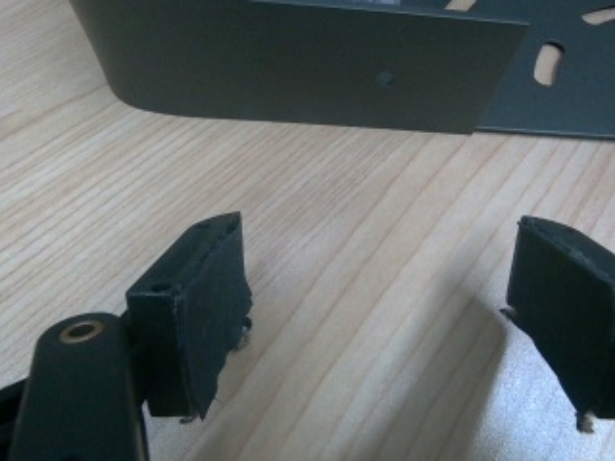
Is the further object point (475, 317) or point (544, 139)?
point (544, 139)

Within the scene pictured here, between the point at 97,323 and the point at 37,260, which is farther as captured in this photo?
the point at 37,260

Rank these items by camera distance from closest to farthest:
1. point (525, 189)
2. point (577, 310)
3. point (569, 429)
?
1. point (577, 310)
2. point (569, 429)
3. point (525, 189)

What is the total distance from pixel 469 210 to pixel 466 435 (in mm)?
60

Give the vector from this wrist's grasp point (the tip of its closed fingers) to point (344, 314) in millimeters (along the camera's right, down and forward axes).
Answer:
(-9, 13, -8)

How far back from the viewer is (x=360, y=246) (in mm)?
113

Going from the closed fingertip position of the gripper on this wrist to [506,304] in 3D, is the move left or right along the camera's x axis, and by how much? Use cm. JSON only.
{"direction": "right", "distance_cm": 3.3}

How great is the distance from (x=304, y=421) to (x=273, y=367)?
1.4 centimetres

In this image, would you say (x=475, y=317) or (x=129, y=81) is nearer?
(x=475, y=317)

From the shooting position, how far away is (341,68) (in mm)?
112

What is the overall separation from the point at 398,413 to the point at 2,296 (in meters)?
0.098

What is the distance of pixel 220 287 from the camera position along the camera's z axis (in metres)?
0.078

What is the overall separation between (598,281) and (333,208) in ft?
0.233

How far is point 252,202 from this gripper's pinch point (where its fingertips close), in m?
0.038

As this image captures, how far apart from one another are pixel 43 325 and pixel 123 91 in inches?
2.76

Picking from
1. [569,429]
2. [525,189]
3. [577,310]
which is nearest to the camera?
[577,310]

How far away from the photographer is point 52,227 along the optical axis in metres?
0.115

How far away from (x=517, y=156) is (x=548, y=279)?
0.070 meters

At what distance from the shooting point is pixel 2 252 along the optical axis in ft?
0.367

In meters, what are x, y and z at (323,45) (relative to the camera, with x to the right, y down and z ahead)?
(0.004, -0.047, 0.107)

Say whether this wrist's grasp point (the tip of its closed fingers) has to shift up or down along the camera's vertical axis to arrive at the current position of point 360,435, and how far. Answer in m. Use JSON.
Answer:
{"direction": "down", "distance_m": 0.038}

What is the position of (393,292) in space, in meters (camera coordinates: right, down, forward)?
(0.022, 0.016, 0.107)

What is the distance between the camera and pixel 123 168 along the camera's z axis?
12.4 cm

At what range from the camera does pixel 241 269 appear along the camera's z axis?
9.0cm

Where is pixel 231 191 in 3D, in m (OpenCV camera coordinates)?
(-0.021, -0.011, 0.121)

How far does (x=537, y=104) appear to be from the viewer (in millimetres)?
136

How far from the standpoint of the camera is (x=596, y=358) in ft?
0.199
